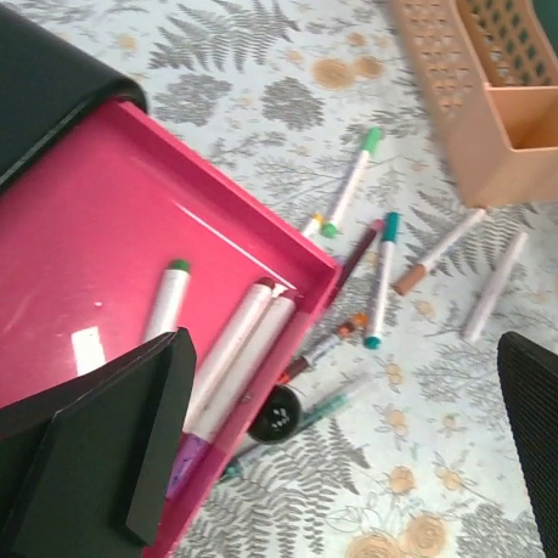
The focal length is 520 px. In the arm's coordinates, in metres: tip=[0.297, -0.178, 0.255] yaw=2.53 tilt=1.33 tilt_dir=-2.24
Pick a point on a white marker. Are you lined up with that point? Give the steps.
White marker: at (496, 285)
Going straight down, the gripper lands at: (289, 418)
Gap right in the picture ~ 0.184 m
Gap up in the picture ~ 0.138 m
Picture right, in the arm's axes = (cos(yaw), sin(yaw)) = (cos(2.53), sin(2.53)) = (-0.819, 0.574)
Picture up, in the arm's axes = (-sin(yaw), cos(yaw)) = (-0.574, -0.819)
Move = gap right * picture right + gap up * picture up = 0.184 * (-0.819, 0.574) + 0.138 * (-0.574, -0.819) = (-0.230, -0.007) m
Goal = tip + move = (0.297, -0.178) + (-0.230, -0.007) = (0.067, -0.185) m
Distance to move = sqrt((-0.230)**2 + (-0.007)**2) = 0.230 m
Lined up (within 0.02 m)? 0.230 >= 0.02, so no
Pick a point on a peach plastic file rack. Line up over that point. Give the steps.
Peach plastic file rack: at (517, 162)
Going straight down, the gripper lands at: (289, 418)
Gap right in the picture ~ 0.179 m
Gap up in the picture ~ 0.216 m
Picture right, in the arm's axes = (cos(yaw), sin(yaw)) = (cos(2.53), sin(2.53)) = (-0.819, 0.574)
Picture up, in the arm's axes = (-sin(yaw), cos(yaw)) = (-0.574, -0.819)
Move = gap right * picture right + gap up * picture up = 0.179 * (-0.819, 0.574) + 0.216 * (-0.574, -0.819) = (-0.271, -0.074) m
Goal = tip + move = (0.297, -0.178) + (-0.271, -0.074) = (0.026, -0.252) m
Distance to move = sqrt((-0.271)**2 + (-0.074)**2) = 0.281 m
Lined up before moving (within 0.02 m)? 0.281 >= 0.02, so no
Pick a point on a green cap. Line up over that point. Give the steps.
Green cap: at (392, 214)
Going straight down, the gripper lands at: (289, 418)
Gap right in the picture ~ 0.092 m
Gap up in the picture ~ 0.195 m
Picture right, in the arm's axes = (cos(yaw), sin(yaw)) = (cos(2.53), sin(2.53)) = (-0.819, 0.574)
Picture up, in the arm's axes = (-sin(yaw), cos(yaw)) = (-0.574, -0.819)
Move = gap right * picture right + gap up * picture up = 0.092 * (-0.819, 0.574) + 0.195 * (-0.574, -0.819) = (-0.187, -0.107) m
Goal = tip + move = (0.297, -0.178) + (-0.187, -0.107) = (0.110, -0.285) m
Distance to move = sqrt((-0.187)**2 + (-0.107)**2) = 0.215 m
Lined up before moving (within 0.02 m)? 0.215 >= 0.02, so no
